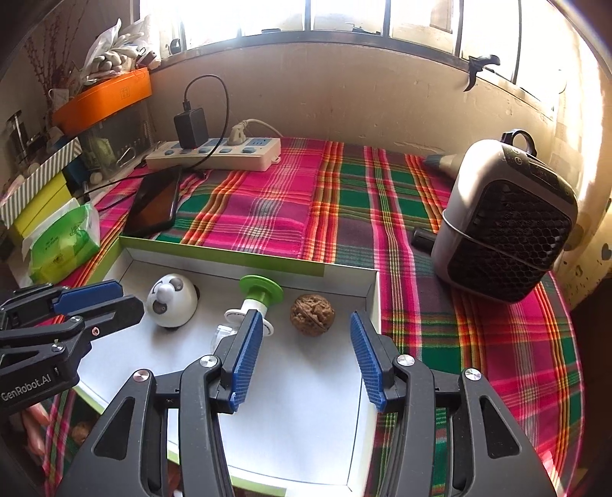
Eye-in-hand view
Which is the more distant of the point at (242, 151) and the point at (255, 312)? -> the point at (242, 151)
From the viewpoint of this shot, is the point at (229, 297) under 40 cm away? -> yes
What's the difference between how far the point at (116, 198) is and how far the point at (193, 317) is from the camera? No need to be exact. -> approximately 13 cm
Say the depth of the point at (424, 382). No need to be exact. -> approximately 6 cm
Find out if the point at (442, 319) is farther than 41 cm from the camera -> no
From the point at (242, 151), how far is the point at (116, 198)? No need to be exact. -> approximately 24 cm
